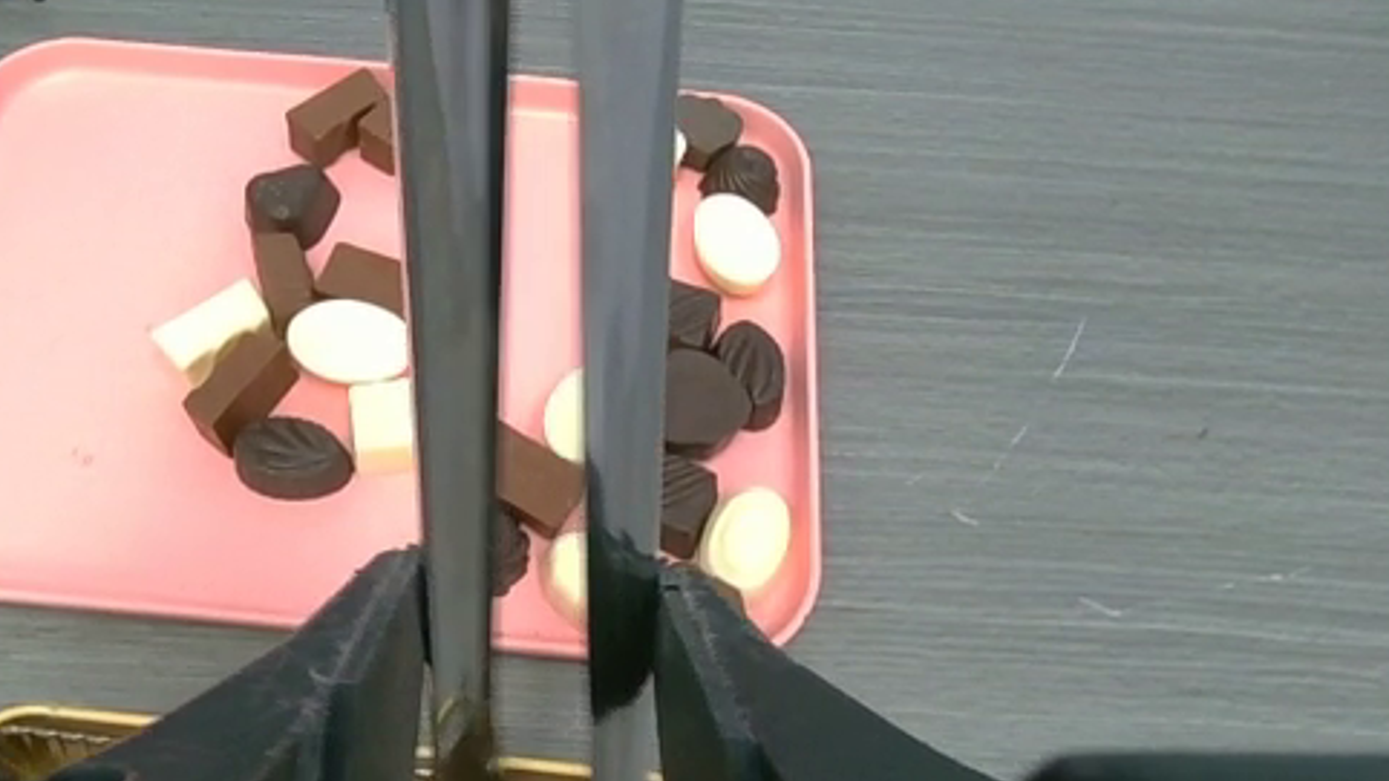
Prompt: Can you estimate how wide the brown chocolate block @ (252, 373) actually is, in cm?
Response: 2.2

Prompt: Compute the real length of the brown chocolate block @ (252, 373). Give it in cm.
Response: 3.8

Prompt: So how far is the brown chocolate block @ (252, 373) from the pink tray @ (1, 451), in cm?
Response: 8.3

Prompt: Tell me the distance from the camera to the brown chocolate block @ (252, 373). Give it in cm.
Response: 34.5

